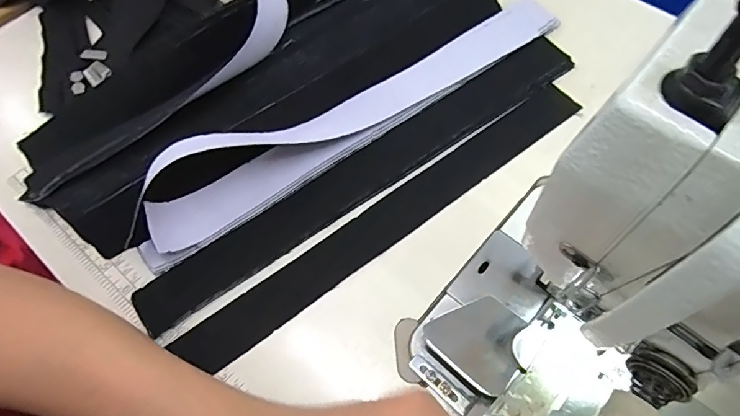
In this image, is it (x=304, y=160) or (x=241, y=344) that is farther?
(x=304, y=160)

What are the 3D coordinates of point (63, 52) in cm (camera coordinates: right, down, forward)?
(-28.5, -14.5, 44.4)

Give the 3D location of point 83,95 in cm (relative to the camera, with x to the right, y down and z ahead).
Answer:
(-24.5, -9.6, 40.7)

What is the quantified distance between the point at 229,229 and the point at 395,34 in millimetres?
218

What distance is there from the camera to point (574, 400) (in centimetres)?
28.2

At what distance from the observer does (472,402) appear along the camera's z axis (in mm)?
282

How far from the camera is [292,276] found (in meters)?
0.33

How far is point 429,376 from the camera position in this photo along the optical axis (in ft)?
0.96

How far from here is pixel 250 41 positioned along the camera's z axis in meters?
0.36

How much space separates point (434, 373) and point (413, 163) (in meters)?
0.16

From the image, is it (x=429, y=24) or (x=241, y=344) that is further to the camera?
(x=429, y=24)

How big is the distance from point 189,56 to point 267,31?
79mm

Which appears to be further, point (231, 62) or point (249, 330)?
point (231, 62)

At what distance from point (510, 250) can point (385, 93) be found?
0.17 m

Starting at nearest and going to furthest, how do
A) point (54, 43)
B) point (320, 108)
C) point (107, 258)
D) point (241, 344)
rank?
1. point (241, 344)
2. point (107, 258)
3. point (320, 108)
4. point (54, 43)

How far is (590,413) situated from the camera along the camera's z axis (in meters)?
0.28

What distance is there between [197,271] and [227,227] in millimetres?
38

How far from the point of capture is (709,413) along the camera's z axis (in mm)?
267

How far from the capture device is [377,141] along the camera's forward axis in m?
0.37

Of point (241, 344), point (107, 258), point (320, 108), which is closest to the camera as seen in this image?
point (241, 344)

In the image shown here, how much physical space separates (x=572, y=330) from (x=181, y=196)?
0.29m

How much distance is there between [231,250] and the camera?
0.34 m

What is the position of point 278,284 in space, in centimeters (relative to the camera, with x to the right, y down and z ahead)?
(-6.4, 5.4, 32.9)
